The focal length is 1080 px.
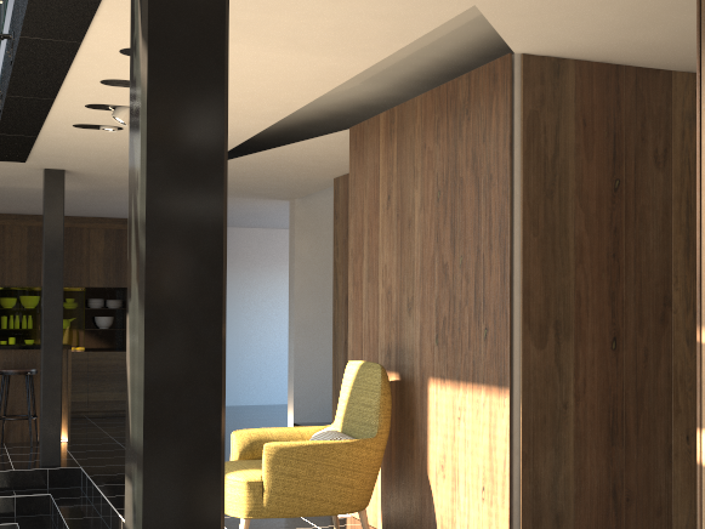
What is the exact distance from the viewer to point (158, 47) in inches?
87.8

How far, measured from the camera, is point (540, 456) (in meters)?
5.30

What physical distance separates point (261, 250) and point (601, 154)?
11.4m

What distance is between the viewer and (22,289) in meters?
14.9

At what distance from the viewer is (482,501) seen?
5513mm

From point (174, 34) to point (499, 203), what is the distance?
3.37 m

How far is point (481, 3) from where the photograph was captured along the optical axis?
4.52m

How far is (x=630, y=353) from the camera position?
18.1 ft

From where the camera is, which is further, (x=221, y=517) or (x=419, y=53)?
(x=419, y=53)

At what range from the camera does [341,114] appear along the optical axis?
347 inches

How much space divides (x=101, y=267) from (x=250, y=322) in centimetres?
258

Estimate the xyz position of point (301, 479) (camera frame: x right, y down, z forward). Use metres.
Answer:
(-0.28, 1.20, 5.97)

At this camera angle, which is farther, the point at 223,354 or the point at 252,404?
the point at 252,404

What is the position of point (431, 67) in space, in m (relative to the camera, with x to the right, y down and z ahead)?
(0.52, -1.30, 7.08)

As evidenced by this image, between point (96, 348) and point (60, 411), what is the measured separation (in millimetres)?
5776

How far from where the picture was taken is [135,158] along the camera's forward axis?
2281 mm

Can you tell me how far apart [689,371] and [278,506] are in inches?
92.5

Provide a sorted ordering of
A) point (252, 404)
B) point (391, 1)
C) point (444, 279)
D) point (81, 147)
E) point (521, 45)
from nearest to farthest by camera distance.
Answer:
point (391, 1), point (521, 45), point (444, 279), point (81, 147), point (252, 404)

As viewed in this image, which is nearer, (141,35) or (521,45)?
(141,35)

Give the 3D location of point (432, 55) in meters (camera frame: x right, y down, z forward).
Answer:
(0.50, -1.31, 6.75)

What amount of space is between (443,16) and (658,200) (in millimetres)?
1673

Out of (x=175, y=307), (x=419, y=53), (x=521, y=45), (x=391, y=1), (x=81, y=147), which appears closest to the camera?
(x=175, y=307)

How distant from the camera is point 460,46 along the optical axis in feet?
21.4
